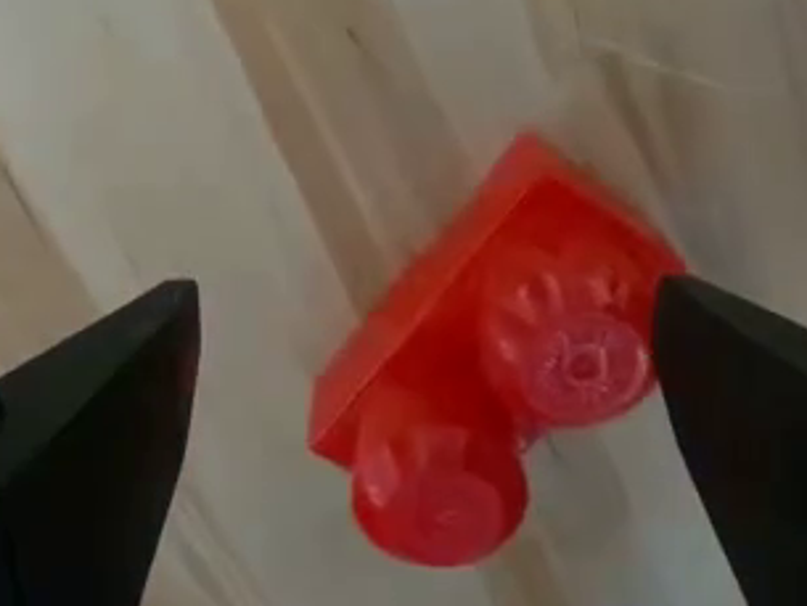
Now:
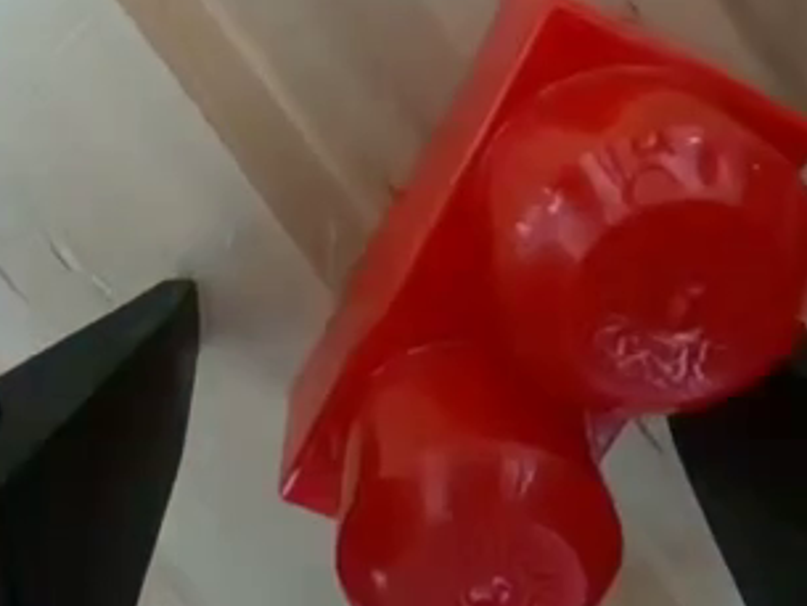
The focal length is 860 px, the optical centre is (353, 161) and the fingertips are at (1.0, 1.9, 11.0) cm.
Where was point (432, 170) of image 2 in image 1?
[444, 252]
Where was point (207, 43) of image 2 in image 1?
[311, 142]
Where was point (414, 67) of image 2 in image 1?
[442, 179]
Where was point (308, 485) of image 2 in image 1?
[330, 443]
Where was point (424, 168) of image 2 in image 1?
[439, 249]
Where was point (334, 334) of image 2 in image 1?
[357, 347]
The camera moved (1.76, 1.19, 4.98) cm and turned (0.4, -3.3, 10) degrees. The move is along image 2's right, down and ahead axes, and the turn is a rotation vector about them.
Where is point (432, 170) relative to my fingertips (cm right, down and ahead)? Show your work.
Same point in image 1: (444, 252)
Lens distortion: small
With the camera's turn undone = (444, 252) rotated by (-0.4, 3.3, -10) degrees = (509, 237)
Parallax in x = 509 − 432 = 77 px
Pixels from centre = 509 − 353 = 156 px
Depth = (focal length × move right − pixels from centre × move ahead) ÷ parallax = (860 × 1.76 − 156 × 4.98) ÷ 77 = (1513.6 − 776.88) ÷ 77 = 736.72 ÷ 77 = 9.6 cm
Right of the camera = (x − centre x) × depth ÷ focal length = (432 − 353) × 9.6 ÷ 860 = 0.9 cm
Down from the camera = (y − centre y) × depth ÷ focal length = (170 − 161) × 9.6 ÷ 860 = 0.1 cm
Offset = (right, down, depth) − fingertips = (0.9, 0.1, 9.6) − (1.0, 1.9, 11.0) = (-0.1, -1.8, -1.4) cm
Between the fingers? no
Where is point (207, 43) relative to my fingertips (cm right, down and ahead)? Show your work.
Same point in image 1: (311, 142)
Lens distortion: small
With the camera's turn undone = (311, 142) rotated by (-0.4, 3.3, -10) degrees = (358, 151)
Parallax in x = 358 − 207 = 151 px
Pixels from centre = 358 − 353 = 5 px
Depth = (focal length × move right − pixels from centre × move ahead) ÷ parallax = (860 × 1.76 − 5 × 4.98) ÷ 151 = (1513.6 − 24.9) ÷ 151 = 1488.7 ÷ 151 = 9.9 cm
Right of the camera = (x − centre x) × depth ÷ focal length = (207 − 353) × 9.9 ÷ 860 = -1.7 cm
Down from the camera = (y − centre y) × depth ÷ focal length = (43 − 161) × 9.9 ÷ 860 = -1.4 cm
Offset = (right, down, depth) − fingertips = (-1.7, -1.4, 9.9) − (1.0, 1.9, 11.0) = (-2.7, -3.3, -1.1) cm
Between the fingers? no
